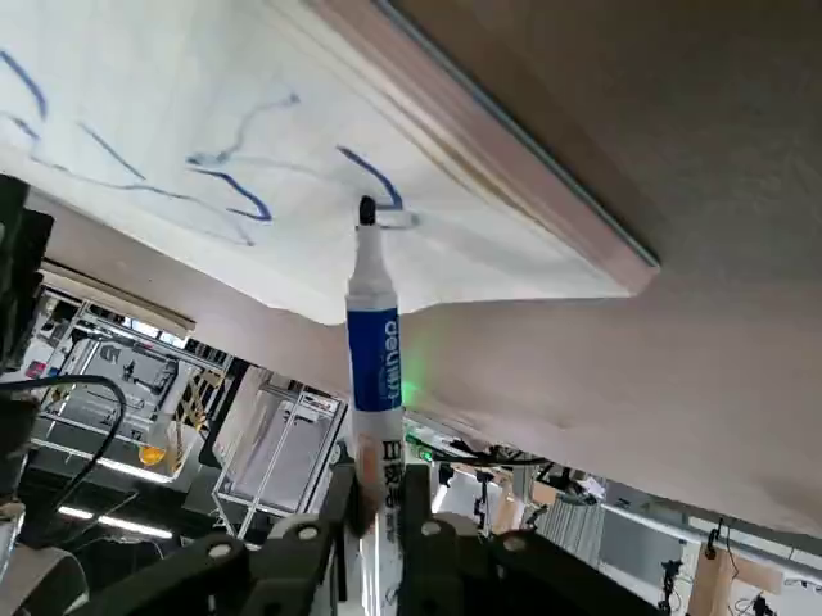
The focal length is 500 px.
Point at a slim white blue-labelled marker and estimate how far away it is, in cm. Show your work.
Location: (373, 298)
Edge pixels: (353, 407), (401, 405)
Size in pixels = √((401 - 353)² + (407 - 405)²) = 48 px
Actual size ≈ 1.2 cm
Distance from the camera = focal length · actual size / size in pixels = 500 · 1.2 / 48 = 12.5 cm
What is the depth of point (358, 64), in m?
0.085
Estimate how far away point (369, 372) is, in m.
0.126
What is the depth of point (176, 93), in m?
0.111
